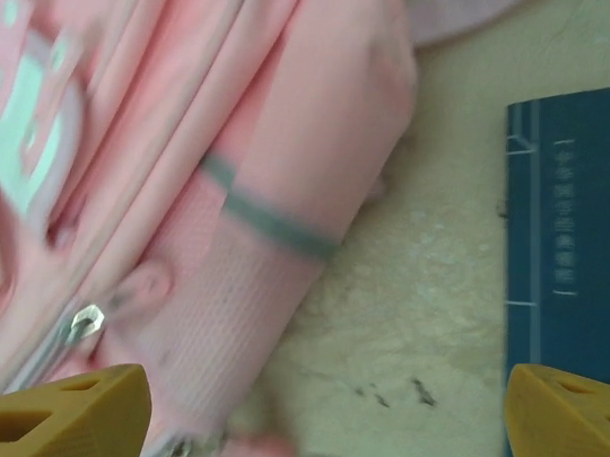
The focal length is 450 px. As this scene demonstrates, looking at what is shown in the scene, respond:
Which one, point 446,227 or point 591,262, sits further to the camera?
point 446,227

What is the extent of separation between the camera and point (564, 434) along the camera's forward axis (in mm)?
71

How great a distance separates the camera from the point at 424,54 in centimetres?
17.4

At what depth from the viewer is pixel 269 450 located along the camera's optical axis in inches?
7.34

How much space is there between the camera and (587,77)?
0.471ft

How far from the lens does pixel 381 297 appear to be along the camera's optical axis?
6.72 inches

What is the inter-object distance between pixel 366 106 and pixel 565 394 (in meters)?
0.089

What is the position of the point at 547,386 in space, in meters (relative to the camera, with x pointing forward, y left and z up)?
(0.077, -0.043, -0.028)

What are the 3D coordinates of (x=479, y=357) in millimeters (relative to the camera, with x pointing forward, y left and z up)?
(150, -60, -44)

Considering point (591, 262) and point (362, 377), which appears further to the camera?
point (362, 377)

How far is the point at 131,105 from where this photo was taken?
158mm

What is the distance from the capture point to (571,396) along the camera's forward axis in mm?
73

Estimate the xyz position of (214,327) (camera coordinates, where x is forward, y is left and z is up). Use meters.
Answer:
(0.139, 0.028, -0.031)

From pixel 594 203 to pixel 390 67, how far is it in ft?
0.242

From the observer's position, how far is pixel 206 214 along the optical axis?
0.152 meters

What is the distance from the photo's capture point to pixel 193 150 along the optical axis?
0.149m

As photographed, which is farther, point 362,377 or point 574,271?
point 362,377

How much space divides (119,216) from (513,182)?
13.2 cm

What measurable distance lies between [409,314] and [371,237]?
3.3 centimetres

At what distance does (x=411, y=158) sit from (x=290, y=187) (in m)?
0.062
